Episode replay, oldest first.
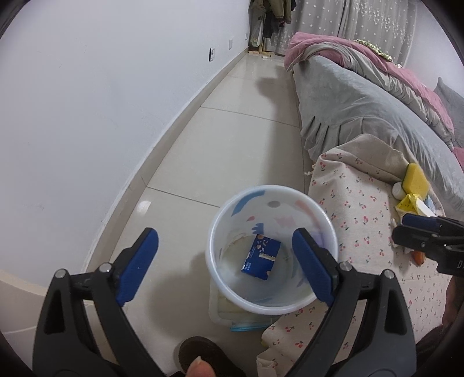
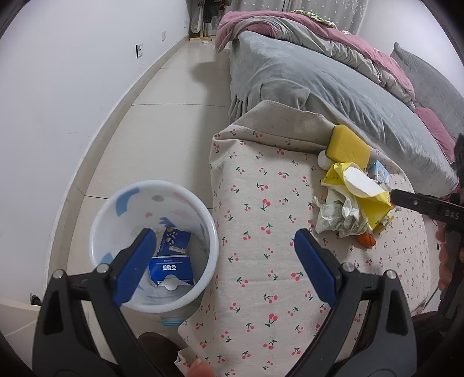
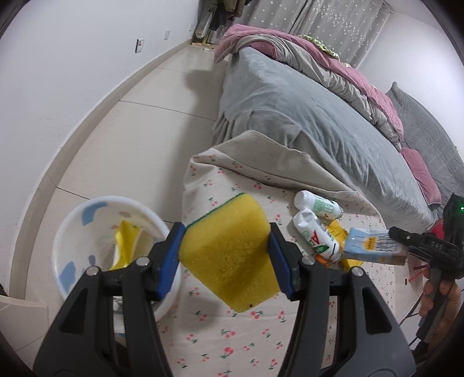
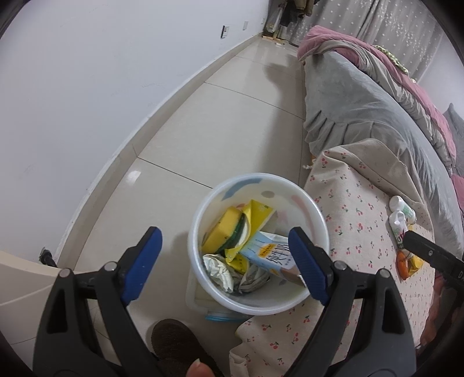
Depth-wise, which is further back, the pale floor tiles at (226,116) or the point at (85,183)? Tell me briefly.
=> I think the pale floor tiles at (226,116).
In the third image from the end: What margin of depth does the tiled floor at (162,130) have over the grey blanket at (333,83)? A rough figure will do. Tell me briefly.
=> 19 inches behind.
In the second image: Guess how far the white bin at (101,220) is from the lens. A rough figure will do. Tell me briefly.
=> Maybe 8 inches.
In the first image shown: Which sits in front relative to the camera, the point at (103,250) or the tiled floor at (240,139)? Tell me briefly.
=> The point at (103,250) is nearer the lens.
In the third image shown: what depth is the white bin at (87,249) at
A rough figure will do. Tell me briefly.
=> Maybe 9 inches.
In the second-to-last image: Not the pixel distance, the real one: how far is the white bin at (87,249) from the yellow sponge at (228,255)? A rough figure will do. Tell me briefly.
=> 11 inches
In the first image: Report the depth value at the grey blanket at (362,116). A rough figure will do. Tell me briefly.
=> The camera is 11 inches from the grey blanket at (362,116).
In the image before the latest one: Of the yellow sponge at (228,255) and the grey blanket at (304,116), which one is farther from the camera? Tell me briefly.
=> I'd go with the grey blanket.
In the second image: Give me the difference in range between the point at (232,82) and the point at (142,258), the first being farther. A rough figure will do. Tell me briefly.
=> It's 28 inches deeper.
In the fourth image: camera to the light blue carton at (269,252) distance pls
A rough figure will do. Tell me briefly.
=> Somewhere near 9 inches.
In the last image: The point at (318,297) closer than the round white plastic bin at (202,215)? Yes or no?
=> Yes.
